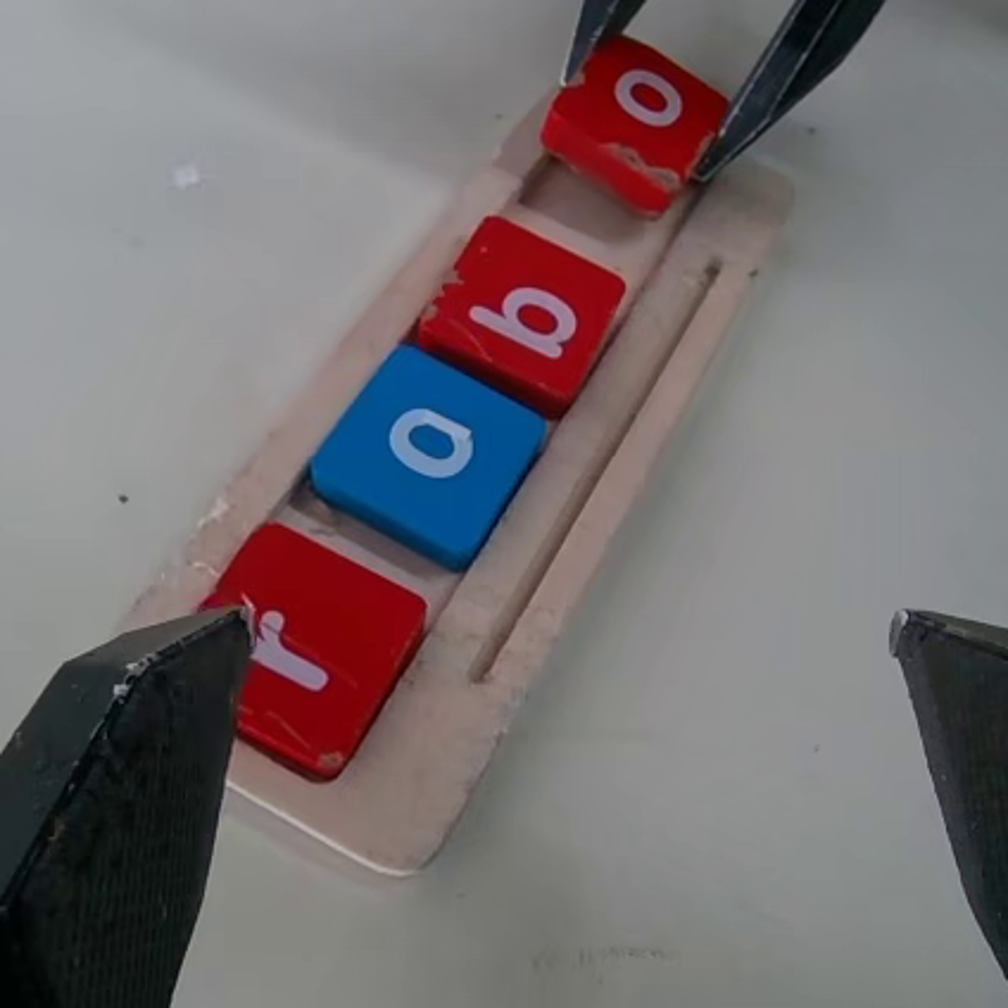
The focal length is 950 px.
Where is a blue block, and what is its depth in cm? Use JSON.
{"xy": [429, 452], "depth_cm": 16.2}
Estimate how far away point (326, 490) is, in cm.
15.9
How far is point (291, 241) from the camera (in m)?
0.189
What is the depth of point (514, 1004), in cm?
13.3
